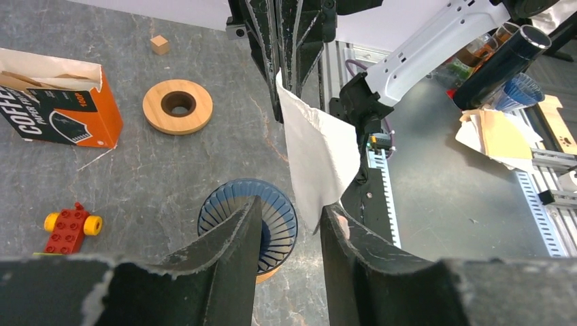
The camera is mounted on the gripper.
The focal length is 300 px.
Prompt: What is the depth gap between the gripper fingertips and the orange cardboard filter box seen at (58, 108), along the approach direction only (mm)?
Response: about 235 mm

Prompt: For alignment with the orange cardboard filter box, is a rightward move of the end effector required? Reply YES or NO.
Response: NO

